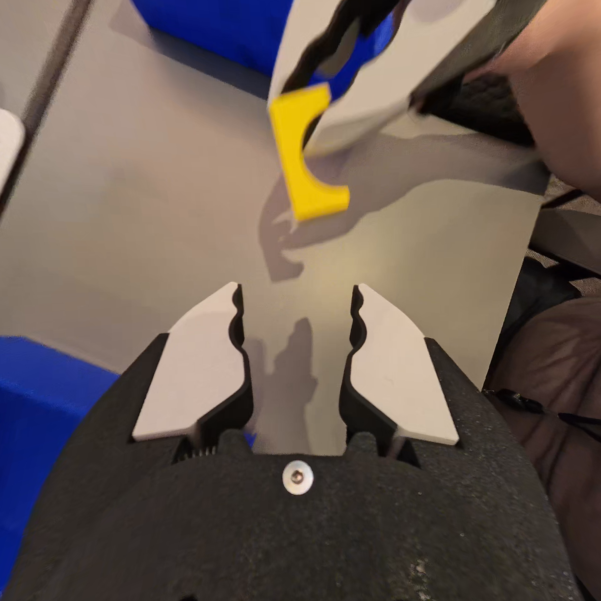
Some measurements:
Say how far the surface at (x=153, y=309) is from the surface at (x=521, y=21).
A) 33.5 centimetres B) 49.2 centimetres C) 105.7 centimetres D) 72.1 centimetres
A
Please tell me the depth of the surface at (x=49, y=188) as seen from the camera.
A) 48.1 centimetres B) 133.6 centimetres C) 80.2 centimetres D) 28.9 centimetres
D
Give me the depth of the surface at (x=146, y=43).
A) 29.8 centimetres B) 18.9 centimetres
A
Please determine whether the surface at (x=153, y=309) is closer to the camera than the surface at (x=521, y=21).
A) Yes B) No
B
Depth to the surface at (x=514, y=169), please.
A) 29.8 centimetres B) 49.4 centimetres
A
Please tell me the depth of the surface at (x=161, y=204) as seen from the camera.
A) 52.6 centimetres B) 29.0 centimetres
B
